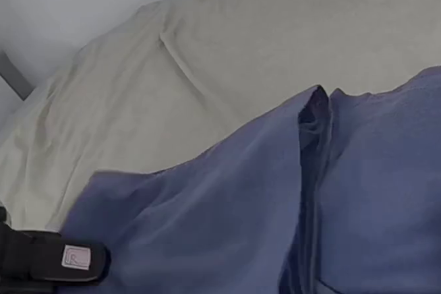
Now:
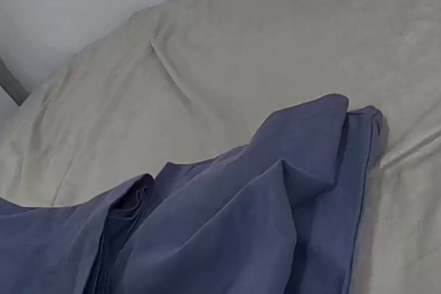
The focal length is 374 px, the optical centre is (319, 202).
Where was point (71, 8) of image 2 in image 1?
[76, 2]
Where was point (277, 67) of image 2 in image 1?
[296, 63]
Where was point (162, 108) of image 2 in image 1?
[174, 104]
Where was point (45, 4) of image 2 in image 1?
out of view
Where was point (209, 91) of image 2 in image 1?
[224, 86]
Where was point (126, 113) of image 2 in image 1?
[135, 108]
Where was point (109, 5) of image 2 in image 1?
out of view
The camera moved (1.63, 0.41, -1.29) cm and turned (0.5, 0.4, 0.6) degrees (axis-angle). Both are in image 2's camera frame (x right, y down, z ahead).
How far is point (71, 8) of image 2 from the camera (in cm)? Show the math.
Match in image 1: (76, 2)
Lens distortion: too large to triangulate
Depth: about 109.3 cm
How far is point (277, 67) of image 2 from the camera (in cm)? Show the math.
Match in image 1: (296, 63)
Lens distortion: too large to triangulate
Depth: about 34.9 cm
